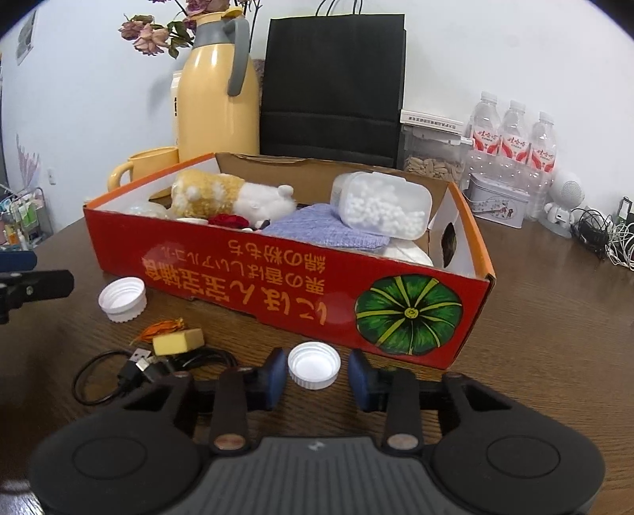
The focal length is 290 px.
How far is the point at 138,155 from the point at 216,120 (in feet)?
0.614

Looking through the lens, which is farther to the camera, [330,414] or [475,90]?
[475,90]

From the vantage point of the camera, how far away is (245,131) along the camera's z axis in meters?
0.402

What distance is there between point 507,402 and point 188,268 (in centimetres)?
19.5

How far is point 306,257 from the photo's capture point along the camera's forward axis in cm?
15.4

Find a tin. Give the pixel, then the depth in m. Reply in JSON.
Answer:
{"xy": [497, 202], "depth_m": 0.404}

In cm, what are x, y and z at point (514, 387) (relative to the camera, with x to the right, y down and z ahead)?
(13.2, 6.8, 15.7)

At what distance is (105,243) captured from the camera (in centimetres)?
21.4

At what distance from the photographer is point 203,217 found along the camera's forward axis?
0.887ft

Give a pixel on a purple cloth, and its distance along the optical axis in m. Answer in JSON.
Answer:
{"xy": [317, 229], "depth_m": 0.203}

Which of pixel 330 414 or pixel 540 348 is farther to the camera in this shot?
pixel 540 348

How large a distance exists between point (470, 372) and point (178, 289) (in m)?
0.218

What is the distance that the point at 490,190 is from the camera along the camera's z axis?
40.1 cm

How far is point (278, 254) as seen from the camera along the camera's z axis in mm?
158

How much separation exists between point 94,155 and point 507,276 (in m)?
1.290

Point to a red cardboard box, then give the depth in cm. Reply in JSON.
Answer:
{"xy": [277, 273], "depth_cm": 16.7}

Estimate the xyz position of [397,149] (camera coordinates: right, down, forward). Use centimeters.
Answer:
(13.5, -23.0, 44.9)

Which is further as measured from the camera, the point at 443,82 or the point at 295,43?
the point at 443,82

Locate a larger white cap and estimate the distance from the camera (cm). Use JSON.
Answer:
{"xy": [121, 297], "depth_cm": 19.2}

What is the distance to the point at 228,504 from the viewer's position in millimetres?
38

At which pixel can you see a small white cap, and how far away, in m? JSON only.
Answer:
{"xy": [314, 364], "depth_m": 0.164}

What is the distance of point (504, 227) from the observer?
0.407m

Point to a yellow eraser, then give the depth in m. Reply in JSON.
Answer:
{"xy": [178, 341], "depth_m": 0.145}
